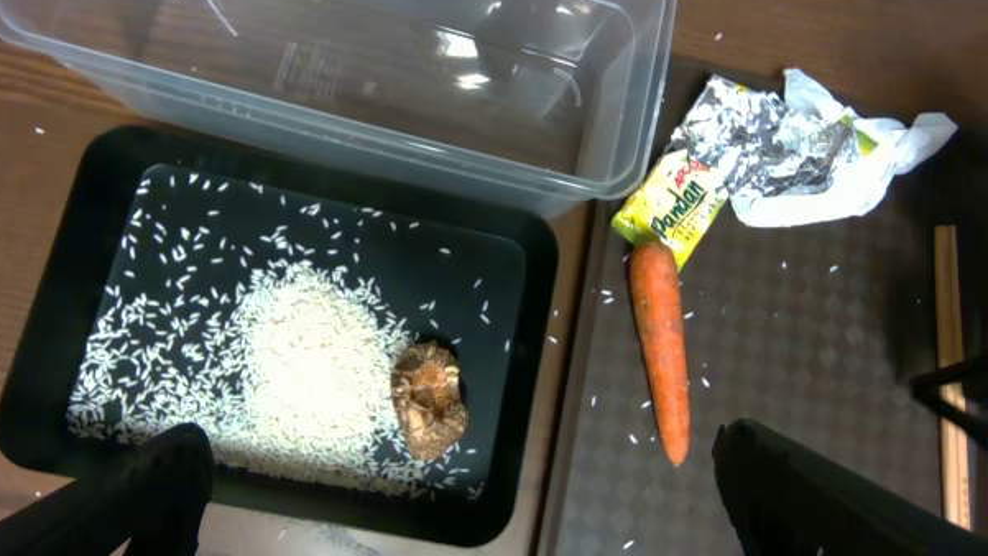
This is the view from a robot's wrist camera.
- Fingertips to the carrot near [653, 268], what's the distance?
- Roughly 25.4 cm.
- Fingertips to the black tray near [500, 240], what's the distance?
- Roughly 25.3 cm.
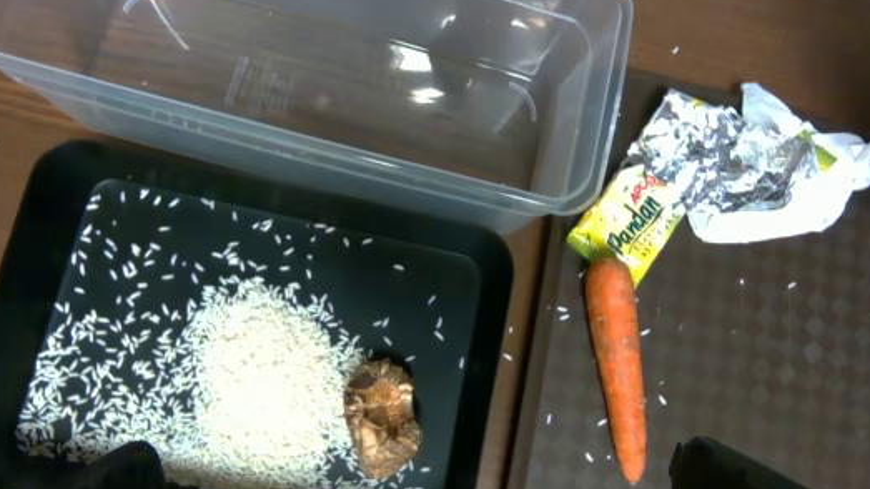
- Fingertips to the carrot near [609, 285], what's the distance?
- Roughly 25.4 cm.
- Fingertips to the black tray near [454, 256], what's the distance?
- Roughly 25.2 cm.
